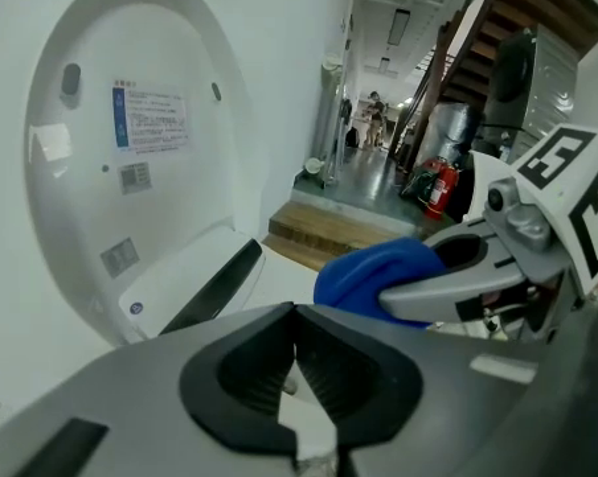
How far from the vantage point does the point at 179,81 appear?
23.7 cm

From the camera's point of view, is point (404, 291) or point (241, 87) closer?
point (404, 291)

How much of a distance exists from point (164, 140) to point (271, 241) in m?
0.98

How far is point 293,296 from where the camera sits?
18.48 inches

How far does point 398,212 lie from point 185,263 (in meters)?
1.52

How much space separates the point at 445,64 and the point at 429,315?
3519mm

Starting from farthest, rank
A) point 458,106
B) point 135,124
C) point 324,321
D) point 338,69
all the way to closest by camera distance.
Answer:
point 458,106
point 338,69
point 135,124
point 324,321

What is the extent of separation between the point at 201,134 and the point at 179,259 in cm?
24.1

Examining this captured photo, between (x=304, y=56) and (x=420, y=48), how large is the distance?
11.293ft

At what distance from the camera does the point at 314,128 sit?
4.885 feet

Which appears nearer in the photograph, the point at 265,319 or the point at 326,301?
the point at 265,319

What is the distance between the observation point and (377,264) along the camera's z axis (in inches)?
6.10

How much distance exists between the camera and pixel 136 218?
23.5 cm

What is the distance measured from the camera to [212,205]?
1.292 ft

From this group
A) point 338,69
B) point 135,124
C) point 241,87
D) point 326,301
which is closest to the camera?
point 326,301

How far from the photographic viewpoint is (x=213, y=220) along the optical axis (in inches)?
16.09

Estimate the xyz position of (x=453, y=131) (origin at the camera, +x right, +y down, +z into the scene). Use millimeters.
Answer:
(1608, -1030, 1590)

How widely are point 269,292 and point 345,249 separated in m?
0.80

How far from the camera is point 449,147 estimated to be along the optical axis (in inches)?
65.60

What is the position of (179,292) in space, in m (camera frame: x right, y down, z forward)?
(-0.196, 0.096, 0.301)

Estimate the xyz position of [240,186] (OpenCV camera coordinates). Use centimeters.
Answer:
(-14.3, -12.3, 45.9)

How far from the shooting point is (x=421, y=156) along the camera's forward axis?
2.13m

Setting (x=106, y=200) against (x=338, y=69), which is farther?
(x=338, y=69)
